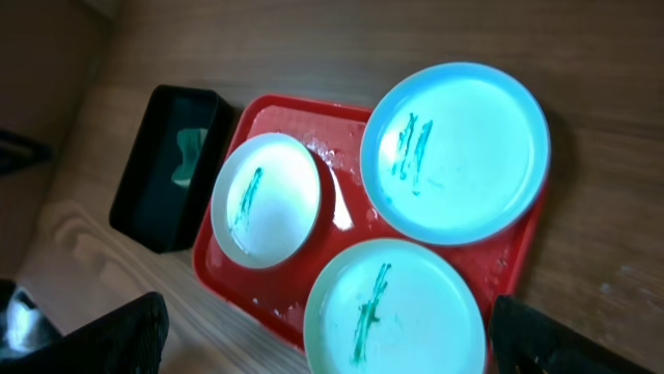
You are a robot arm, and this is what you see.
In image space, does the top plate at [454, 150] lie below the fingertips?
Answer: No.
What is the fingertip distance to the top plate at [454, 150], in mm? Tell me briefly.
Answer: Something like 298 millimetres.
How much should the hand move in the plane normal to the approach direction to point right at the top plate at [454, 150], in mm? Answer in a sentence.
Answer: The gripper should go 130 millimetres to the right and 41 millimetres down.
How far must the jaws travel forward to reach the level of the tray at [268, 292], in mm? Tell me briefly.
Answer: Approx. 273 millimetres.
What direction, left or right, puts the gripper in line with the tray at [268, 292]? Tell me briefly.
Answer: The tray at [268, 292]? left.
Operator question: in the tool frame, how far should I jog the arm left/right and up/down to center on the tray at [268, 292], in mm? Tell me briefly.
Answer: Move 82 millimetres to the left and 241 millimetres down.
